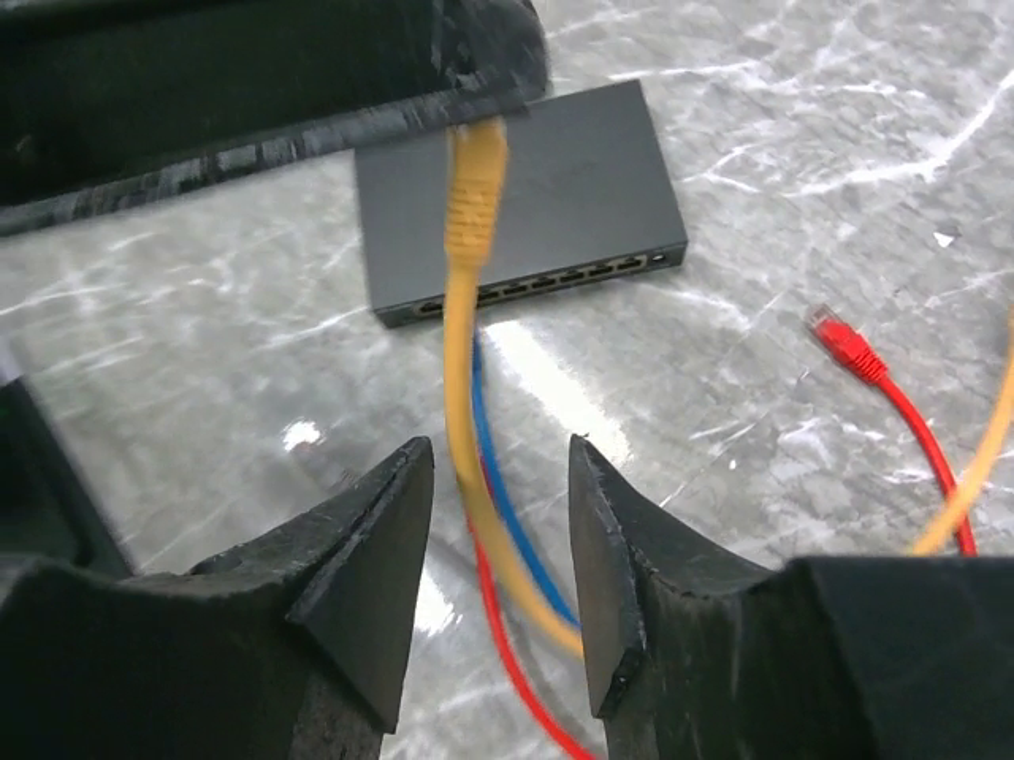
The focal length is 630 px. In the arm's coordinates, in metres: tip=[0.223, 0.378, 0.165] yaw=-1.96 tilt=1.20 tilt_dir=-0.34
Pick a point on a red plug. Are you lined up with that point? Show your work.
Red plug: pixel (850, 349)
Where the gripper would land if lowered straight down: (552, 517)
Offset right in the image ~ 0.140 m
Offset up in the image ~ 0.074 m
Image right, in the arm's axes = (cos(yaw), sin(yaw)) = (cos(-1.96), sin(-1.96)) = (-0.379, -0.925)
Image up, in the arm's axes = (-sin(yaw), cos(yaw)) = (0.925, -0.379)
Move = offset right * image right + offset up * image up = 0.140 * (-0.379, -0.925) + 0.074 * (0.925, -0.379) = (0.015, -0.158) m
New position = tip + move = (0.223, 0.378) + (0.015, -0.158) = (0.238, 0.220) m
Length of the move = sqrt(0.015**2 + (-0.158)**2) = 0.159 m
Lined up (within 0.02 m)? 0.159 >= 0.02, so no
